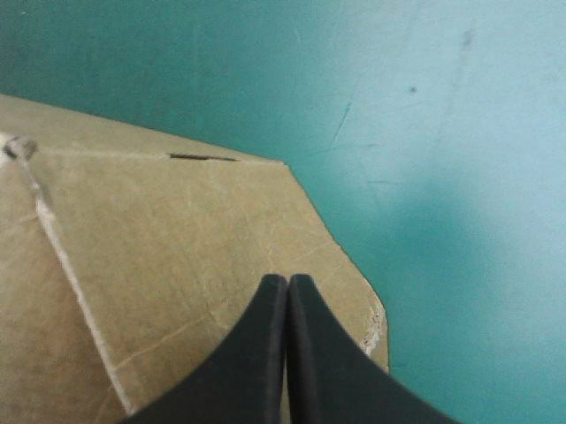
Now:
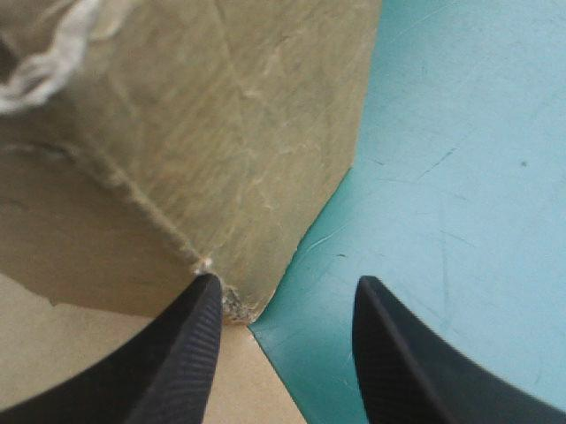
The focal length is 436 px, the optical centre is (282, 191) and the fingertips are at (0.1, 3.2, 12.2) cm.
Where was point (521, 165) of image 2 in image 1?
[411, 92]
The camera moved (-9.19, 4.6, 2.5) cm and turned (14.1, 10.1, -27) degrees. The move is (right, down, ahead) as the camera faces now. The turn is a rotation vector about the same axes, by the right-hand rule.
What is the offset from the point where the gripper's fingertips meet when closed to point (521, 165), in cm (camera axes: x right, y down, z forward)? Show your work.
In image 1: (411, 92)
Lens distortion: small
Without the rotation = (411, 92) rotated by (-14.1, -10.1, 27) degrees = (337, 247)
Shift in x = 337 - 521 = -184 px
Pixels from centre = 337 - 282 = 55 px
Depth = (focal length × move right - pixels from centre × move ahead) / shift = (436 × (-9.19) - 55 × 2.5) / (-184) = (-4006.84 - 137.5) / (-184) = -4144.34 / (-184) = 22.5 cm
Right of the camera = (x - centre x) × depth / focal length = (521 - 282) × 22.5 / 436 = 12.3 cm
Down from the camera = (y - centre y) × depth / focal length = (165 - 191) × 22.5 / 436 = -1.3 cm
From the fingertips = (right, down, depth) - fingertips = (12.3, -1.3, 22.5) - (0.1, 3.2, 12.2) = (12.2, -4.5, 10.3) cm
If I closed now, would that point be between the fingertips? no
